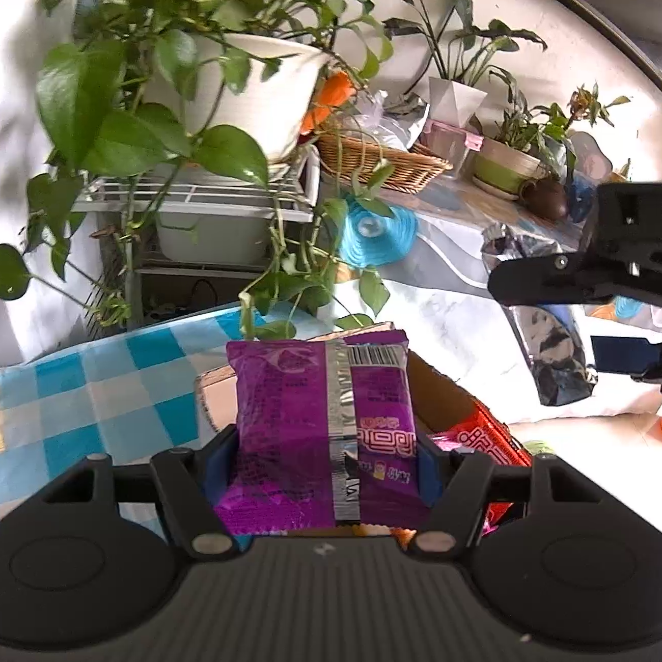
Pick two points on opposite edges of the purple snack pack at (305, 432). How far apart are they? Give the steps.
Real span: about 5.7 cm
Edge pixels: (239, 435), (414, 428)
Span in the image = sqrt((414 - 239)^2 + (435 - 428)^2) = 175 px
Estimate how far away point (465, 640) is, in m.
0.037
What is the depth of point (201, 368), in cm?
36.8
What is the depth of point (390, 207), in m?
0.421
